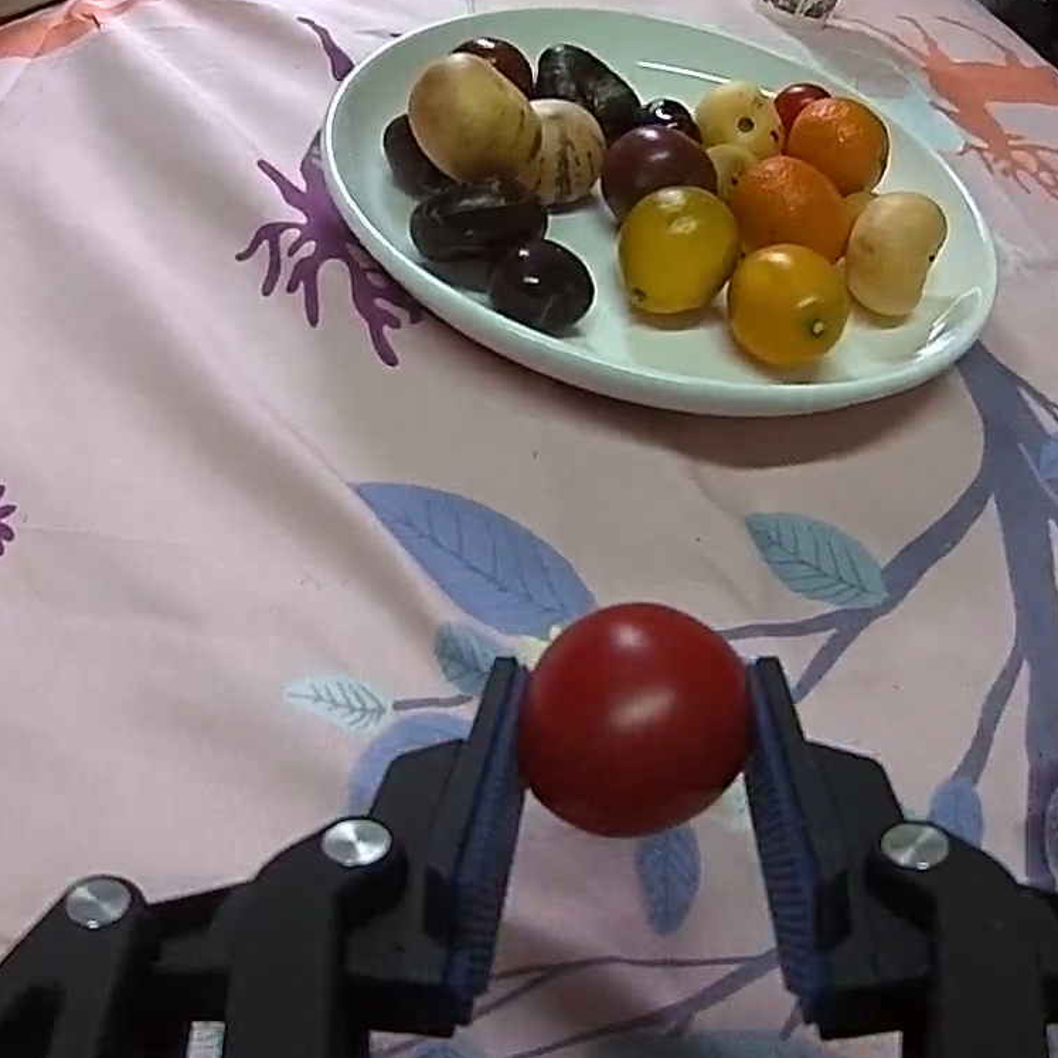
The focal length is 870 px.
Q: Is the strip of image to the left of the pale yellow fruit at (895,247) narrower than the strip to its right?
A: No.
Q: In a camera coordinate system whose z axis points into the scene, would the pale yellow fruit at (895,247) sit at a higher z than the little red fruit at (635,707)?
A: Yes.
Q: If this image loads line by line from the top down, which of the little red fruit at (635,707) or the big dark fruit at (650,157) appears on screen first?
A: The big dark fruit.
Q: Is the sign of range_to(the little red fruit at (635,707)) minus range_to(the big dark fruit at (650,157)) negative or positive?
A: Negative.
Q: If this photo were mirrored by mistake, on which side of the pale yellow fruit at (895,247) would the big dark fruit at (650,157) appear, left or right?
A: Right.
